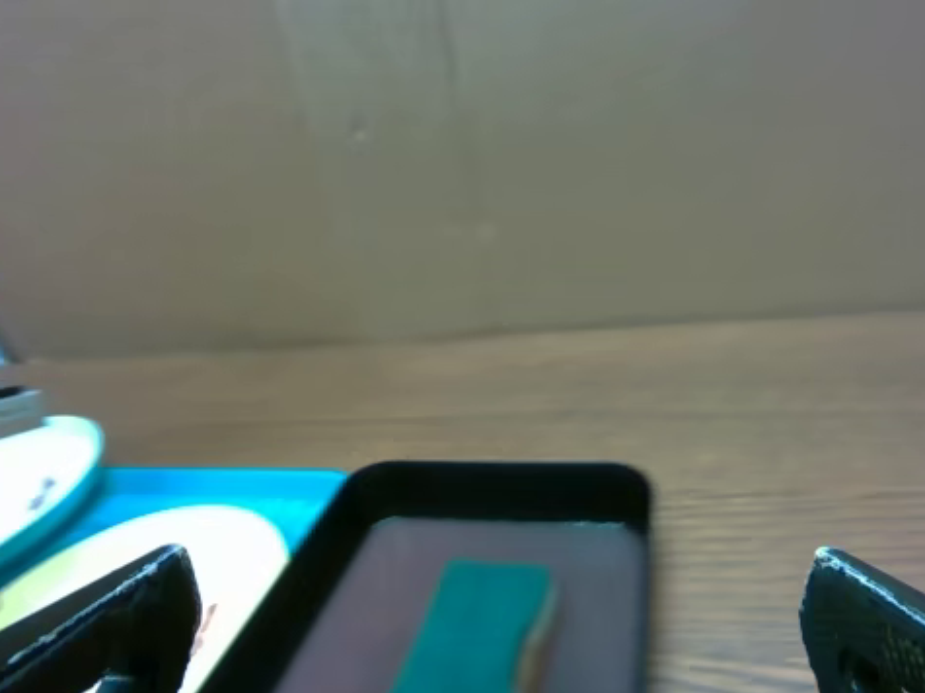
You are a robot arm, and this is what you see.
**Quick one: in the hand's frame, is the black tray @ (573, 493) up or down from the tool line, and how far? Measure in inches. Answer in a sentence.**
The TCP, moving up or down in gripper coordinates to center on the black tray @ (573, 493), needs to go 6.3 inches down.

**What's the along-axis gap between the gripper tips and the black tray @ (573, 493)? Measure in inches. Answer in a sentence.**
The fingertips would come level with the black tray @ (573, 493) after a forward move of 9.0 inches.

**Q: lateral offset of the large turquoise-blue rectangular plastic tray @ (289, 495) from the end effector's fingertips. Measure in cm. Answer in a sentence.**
Relative to the jaws, the side-to-side position of the large turquoise-blue rectangular plastic tray @ (289, 495) is 15.0 centimetres left.

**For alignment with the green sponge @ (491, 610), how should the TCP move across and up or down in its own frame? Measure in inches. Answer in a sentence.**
Aligning the claw with the green sponge @ (491, 610) in gripper coordinates takes 0.1 inches left and 6.2 inches down.

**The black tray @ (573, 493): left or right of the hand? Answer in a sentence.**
To center on the black tray @ (573, 493), the arm must translate right.

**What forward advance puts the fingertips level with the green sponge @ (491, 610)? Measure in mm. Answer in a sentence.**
Ignoring sideways offset, the green sponge @ (491, 610) is ahead of the fingertips along the gripper's pointing direction by 141 millimetres.

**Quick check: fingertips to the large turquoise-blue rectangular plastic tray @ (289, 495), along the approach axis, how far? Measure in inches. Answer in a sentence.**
Looking down the gripper's axis, the fingertips are behind the large turquoise-blue rectangular plastic tray @ (289, 495) by 11.5 inches.

